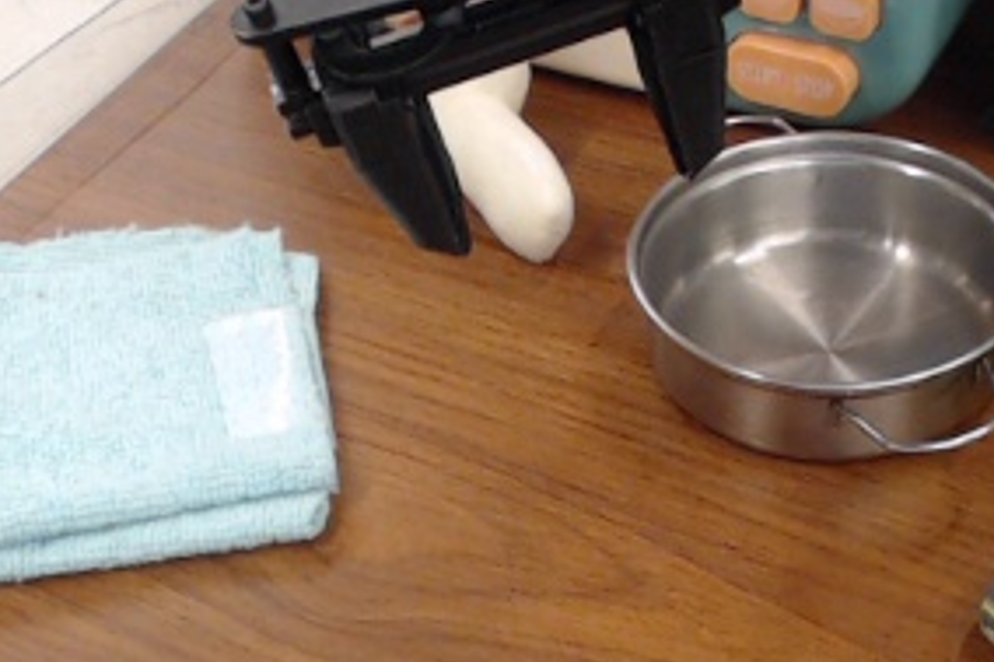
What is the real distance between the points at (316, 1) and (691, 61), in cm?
7.4
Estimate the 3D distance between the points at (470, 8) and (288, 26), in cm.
3.9
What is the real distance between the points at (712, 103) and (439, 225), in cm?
6.2
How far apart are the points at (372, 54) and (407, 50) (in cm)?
0.7
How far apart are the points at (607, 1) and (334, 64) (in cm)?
5.5
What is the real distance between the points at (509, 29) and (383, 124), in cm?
3.1
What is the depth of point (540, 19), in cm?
41.8
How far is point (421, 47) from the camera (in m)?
0.419
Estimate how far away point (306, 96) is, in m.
0.419
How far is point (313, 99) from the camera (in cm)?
42.0
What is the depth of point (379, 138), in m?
0.419
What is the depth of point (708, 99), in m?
0.432
